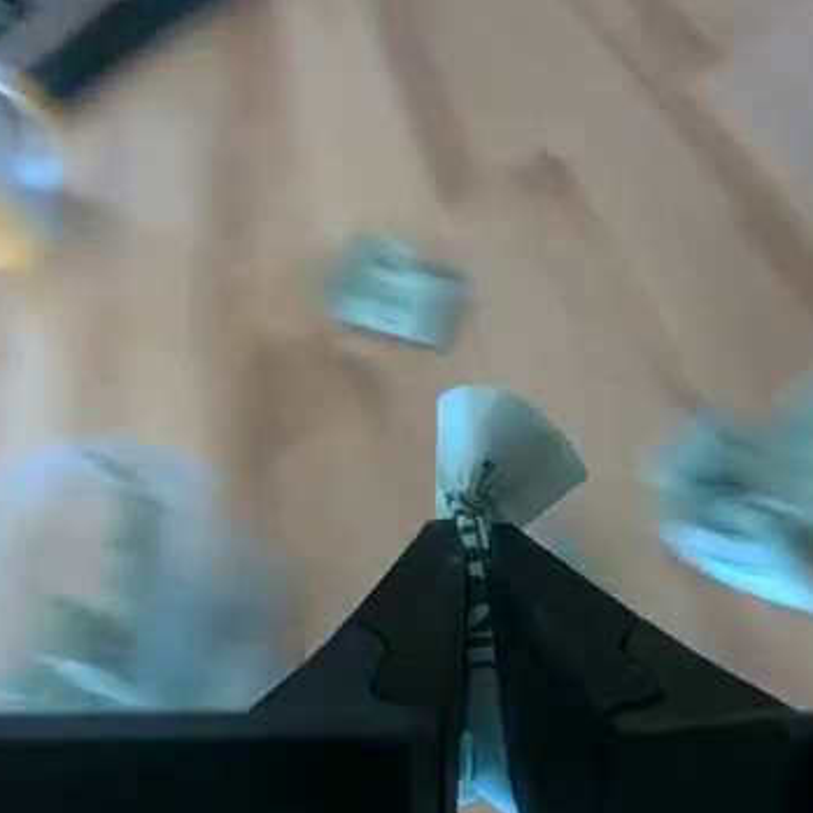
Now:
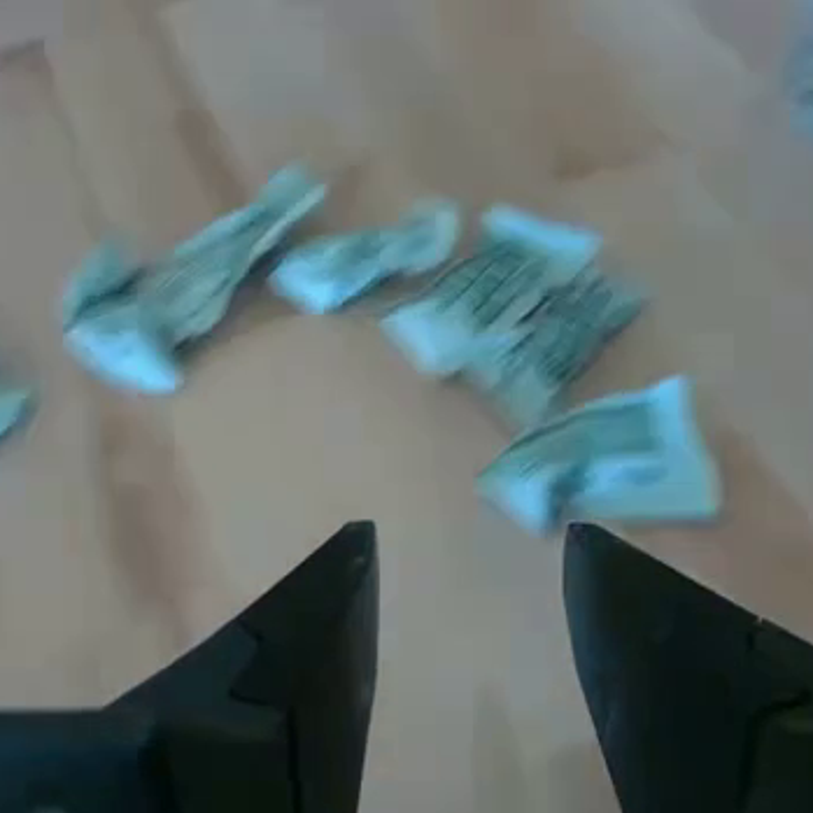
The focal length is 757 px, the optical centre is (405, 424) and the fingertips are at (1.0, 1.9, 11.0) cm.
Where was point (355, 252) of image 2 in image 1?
out of view
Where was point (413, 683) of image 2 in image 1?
out of view
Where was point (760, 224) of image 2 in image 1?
out of view
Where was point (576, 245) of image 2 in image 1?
out of view
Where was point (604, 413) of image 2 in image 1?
out of view
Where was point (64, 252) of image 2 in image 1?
[640, 424]
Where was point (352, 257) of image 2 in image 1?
out of view
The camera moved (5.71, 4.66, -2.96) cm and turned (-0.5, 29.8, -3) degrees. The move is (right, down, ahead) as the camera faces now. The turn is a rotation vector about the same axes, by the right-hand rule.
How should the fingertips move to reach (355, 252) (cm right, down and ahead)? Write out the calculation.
Same point in image 1: out of view, so can't triangulate
Depth by eye ~ 20.6 cm
Right of the camera = (x - centre x) * depth / focal length = (355 - 405) * 20.6 / 757 = -1.4 cm
Down from the camera = (y - centre y) * depth / focal length = (252 - 424) * 20.6 / 757 = -4.7 cm
Offset = (right, down, depth) - fingertips = (-1.4, -4.7, 20.6) - (1.0, 1.9, 11.0) = (-2.4, -6.6, 9.6) cm
Between the fingers? no
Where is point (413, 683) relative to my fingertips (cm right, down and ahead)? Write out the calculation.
Same point in image 1: out of view, so can't triangulate
Depth by eye ~ 16.2 cm
Right of the camera = (x - centre x) * depth / focal length = (413 - 405) * 16.2 / 757 = 0.2 cm
Down from the camera = (y - centre y) * depth / focal length = (683 - 424) * 16.2 / 757 = 5.5 cm
Offset = (right, down, depth) - fingertips = (0.2, 5.5, 16.2) - (1.0, 1.9, 11.0) = (-0.8, 3.6, 5.2) cm
Between the fingers? no
